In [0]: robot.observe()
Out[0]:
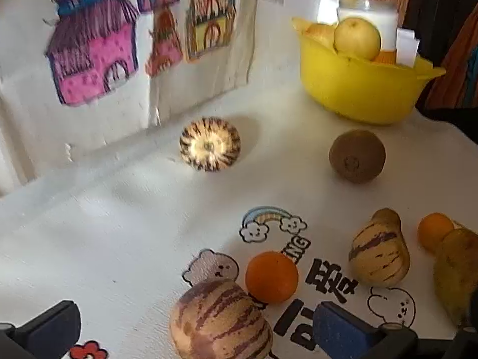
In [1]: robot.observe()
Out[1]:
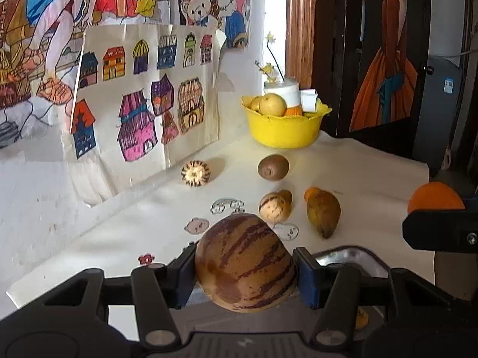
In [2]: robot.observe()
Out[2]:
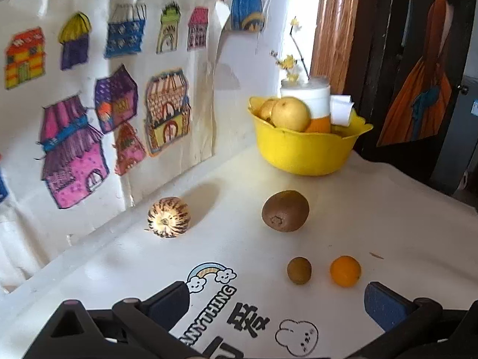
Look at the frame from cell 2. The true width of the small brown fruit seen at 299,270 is 1.1 inches.
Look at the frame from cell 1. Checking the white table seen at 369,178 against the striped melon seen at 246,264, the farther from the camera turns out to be the white table.
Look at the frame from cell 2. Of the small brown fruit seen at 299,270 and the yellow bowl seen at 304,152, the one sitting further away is the yellow bowl.
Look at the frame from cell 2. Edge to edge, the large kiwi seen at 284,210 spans 2.1 inches.
